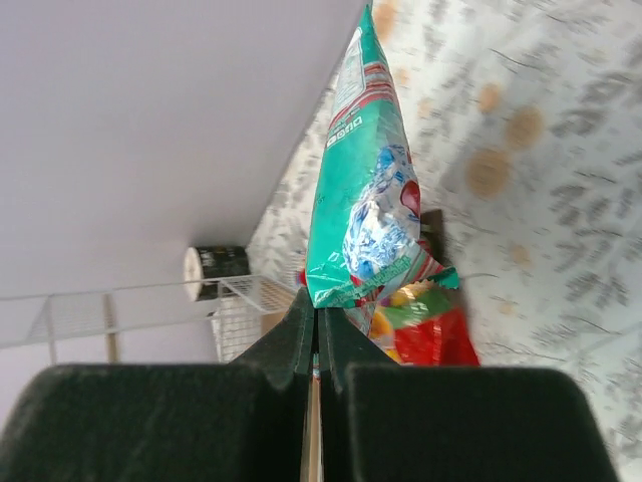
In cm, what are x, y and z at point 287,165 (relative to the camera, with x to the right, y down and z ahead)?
(-5.2, -12.3, 60.7)

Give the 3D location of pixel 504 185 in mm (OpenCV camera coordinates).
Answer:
(134, -44, 287)

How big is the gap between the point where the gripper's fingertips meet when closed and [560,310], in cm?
19.4

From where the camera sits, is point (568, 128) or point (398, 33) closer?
point (568, 128)

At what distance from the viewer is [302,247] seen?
0.568 meters

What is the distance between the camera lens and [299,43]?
0.453m

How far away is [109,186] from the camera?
0.559m

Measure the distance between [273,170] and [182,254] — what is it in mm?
279

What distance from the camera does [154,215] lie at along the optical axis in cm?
64.7

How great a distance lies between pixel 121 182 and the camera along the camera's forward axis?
22.05 inches

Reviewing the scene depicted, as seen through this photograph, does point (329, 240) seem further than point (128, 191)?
No

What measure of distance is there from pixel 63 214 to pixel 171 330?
522 millimetres

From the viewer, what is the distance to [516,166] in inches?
10.95

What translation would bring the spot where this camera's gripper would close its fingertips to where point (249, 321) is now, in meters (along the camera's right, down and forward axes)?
(-0.141, 0.131, 0.629)

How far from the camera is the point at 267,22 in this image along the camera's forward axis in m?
0.421

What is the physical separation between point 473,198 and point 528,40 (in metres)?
0.113

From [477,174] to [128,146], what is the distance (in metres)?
0.427

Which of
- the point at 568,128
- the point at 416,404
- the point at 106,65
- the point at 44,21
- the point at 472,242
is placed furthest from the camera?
the point at 106,65

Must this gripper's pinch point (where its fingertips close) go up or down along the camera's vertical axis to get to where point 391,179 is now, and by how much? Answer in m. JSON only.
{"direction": "up", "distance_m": 0.039}

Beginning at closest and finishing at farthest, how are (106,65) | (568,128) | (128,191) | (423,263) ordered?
(423,263) < (568,128) < (106,65) < (128,191)

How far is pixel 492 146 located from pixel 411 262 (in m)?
0.225

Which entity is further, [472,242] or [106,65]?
[106,65]

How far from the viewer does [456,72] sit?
31.7 centimetres

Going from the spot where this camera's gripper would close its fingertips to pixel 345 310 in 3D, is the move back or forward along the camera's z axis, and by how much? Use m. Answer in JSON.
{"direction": "back", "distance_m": 0.034}

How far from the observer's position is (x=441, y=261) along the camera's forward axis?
0.342 meters

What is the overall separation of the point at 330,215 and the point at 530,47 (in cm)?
23.3

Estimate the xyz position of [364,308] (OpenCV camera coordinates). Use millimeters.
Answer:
(13, 20, 123)
